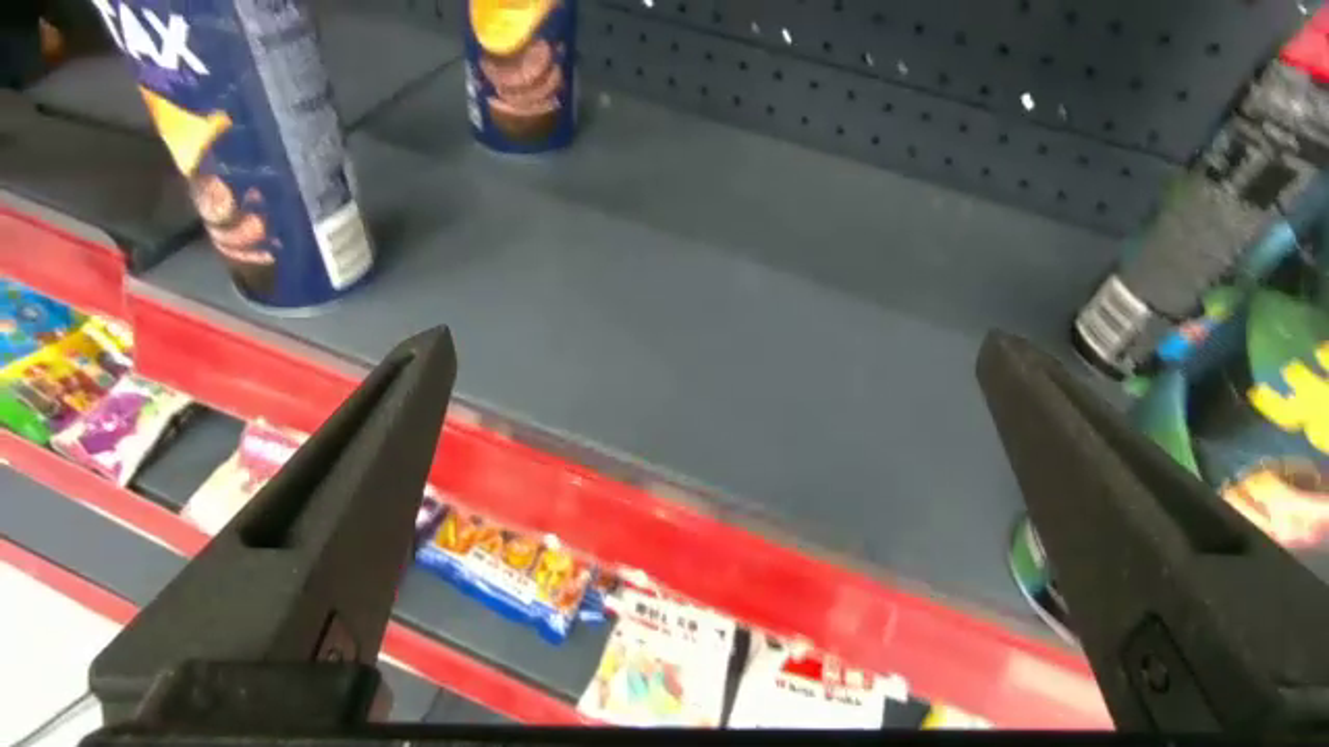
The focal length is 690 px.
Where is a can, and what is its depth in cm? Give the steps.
Location: (532, 96)
Edges: (466, 76), (574, 76)
Span in the image = 574 - 466 = 108 px
Actual span ~ 6.0 cm
Distance from the camera = focal length * actual span / span in the image = 690 * 6.0 / 108 = 38.3 cm
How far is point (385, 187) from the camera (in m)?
0.389
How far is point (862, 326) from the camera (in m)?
0.350
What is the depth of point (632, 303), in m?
0.343
